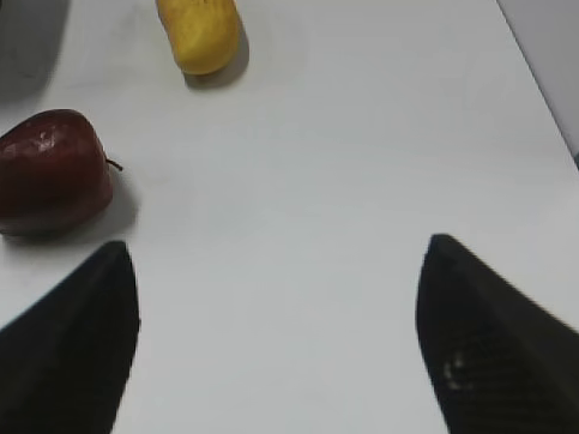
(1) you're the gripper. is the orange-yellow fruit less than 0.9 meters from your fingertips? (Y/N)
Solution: Y
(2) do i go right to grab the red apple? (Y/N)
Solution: N
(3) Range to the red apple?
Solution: Estimated at 0.349 meters.
